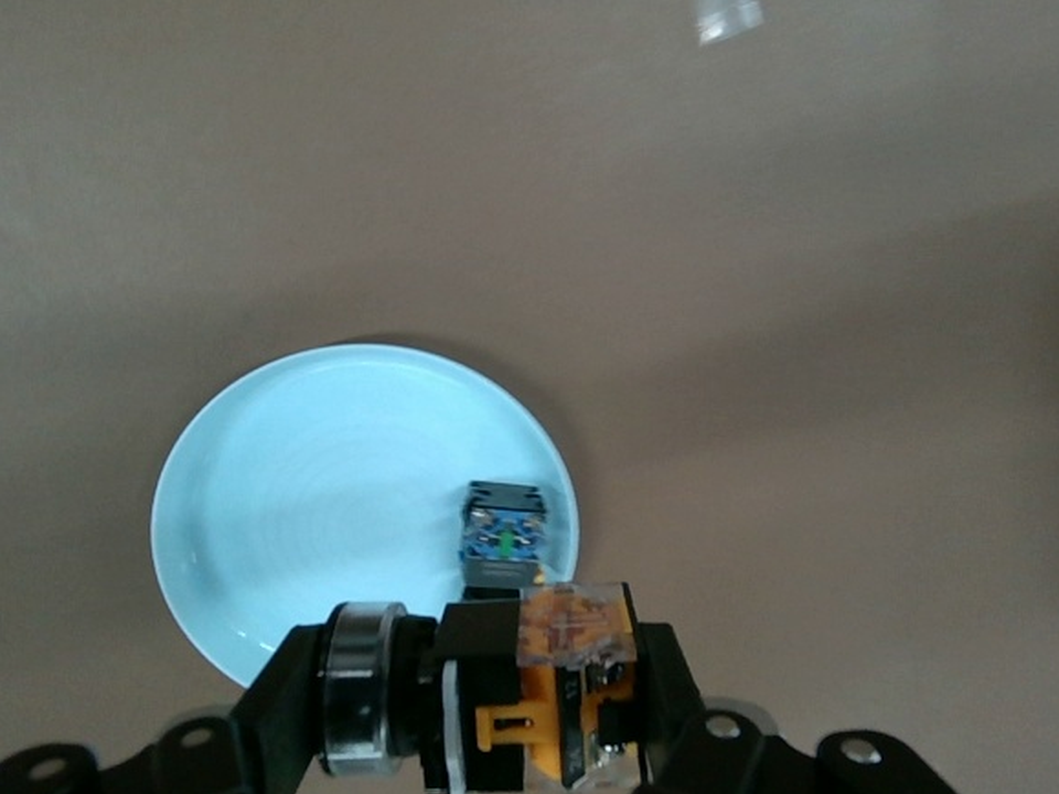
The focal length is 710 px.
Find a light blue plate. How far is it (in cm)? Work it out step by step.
Location: (310, 496)
Edge pixels: (155, 556), (541, 431)
Span in pixels = √((541 - 155)² + (556 - 431)²) = 406 px
Real span ≈ 17.7 cm
Distance from the camera = focal length · real span / span in pixels = 710 · 17.7 / 406 = 31.0 cm
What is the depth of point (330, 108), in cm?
28.2
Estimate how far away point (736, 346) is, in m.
0.33
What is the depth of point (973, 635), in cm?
39.1
